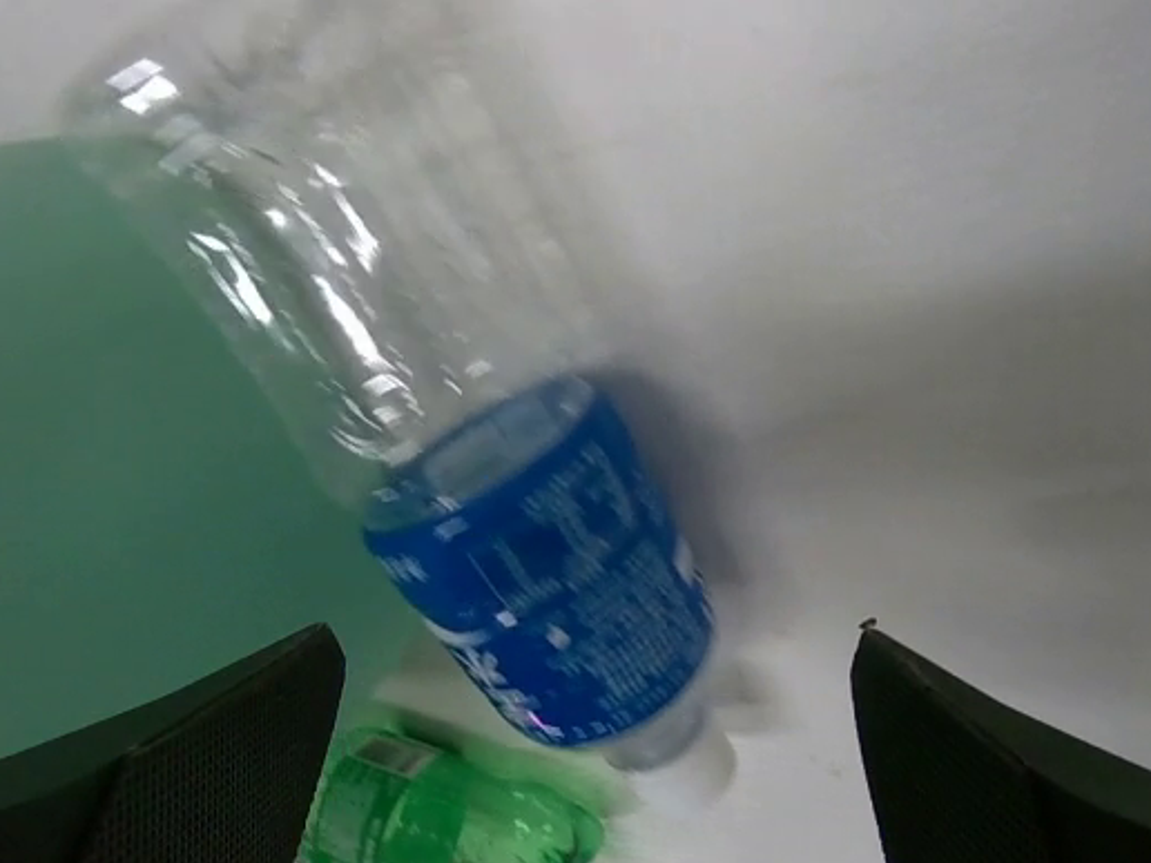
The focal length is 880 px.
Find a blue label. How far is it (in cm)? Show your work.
Location: (554, 578)
Edge pixels: (458, 431), (657, 710)
Size in pixels = sqrt((657 - 458)^2 + (710 - 431)^2) = 343 px
Physical size ≈ 7.8 cm
Distance = focal length * physical size / size in pixels = 880 * 7.8 / 343 = 20.0 cm
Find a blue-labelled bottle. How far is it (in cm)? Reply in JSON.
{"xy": [311, 152], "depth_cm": 20.6}
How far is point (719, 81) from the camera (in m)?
0.160
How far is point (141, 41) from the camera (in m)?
0.205
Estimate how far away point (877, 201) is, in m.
0.162
